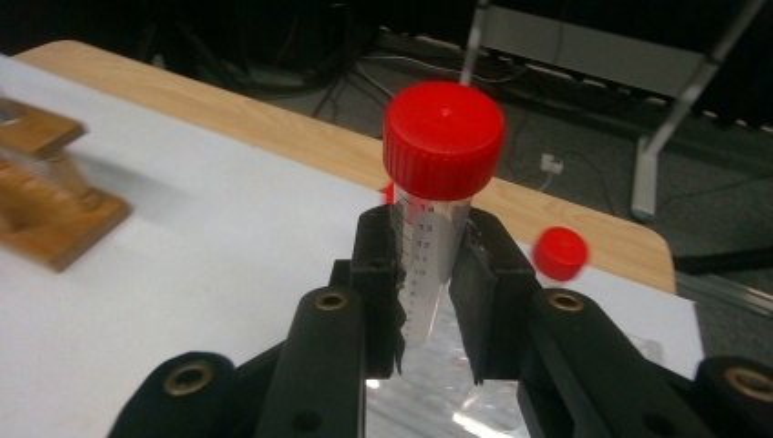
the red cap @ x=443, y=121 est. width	0.6 inches
